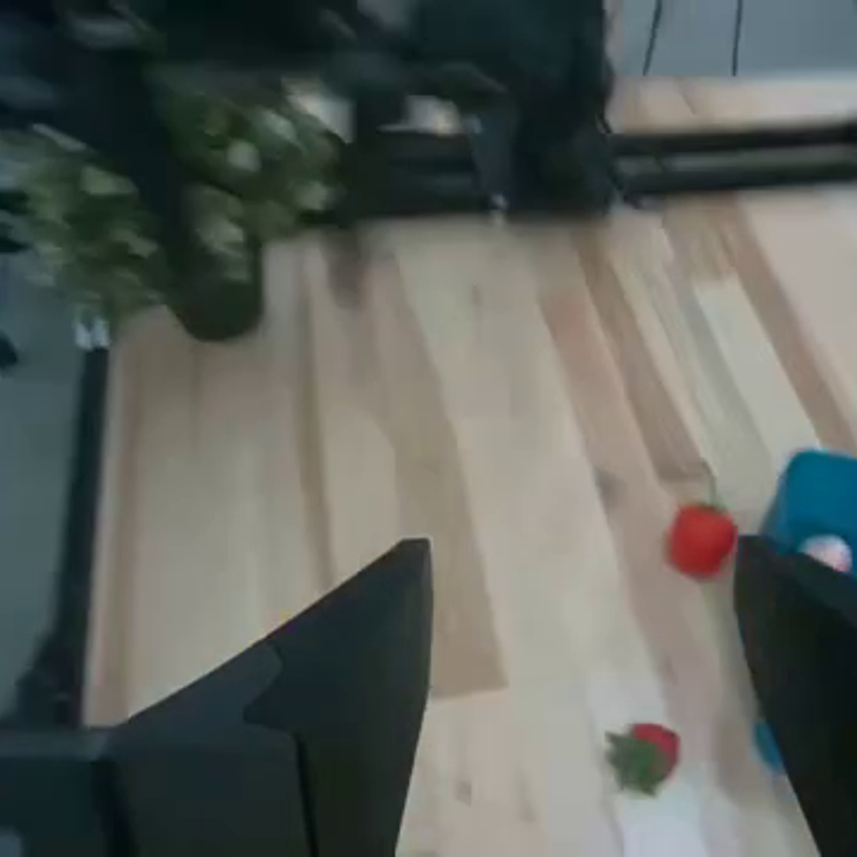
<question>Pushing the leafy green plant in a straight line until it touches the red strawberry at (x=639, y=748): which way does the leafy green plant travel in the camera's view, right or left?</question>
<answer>right</answer>
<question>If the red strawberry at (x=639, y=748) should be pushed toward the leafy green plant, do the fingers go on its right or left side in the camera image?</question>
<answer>right</answer>
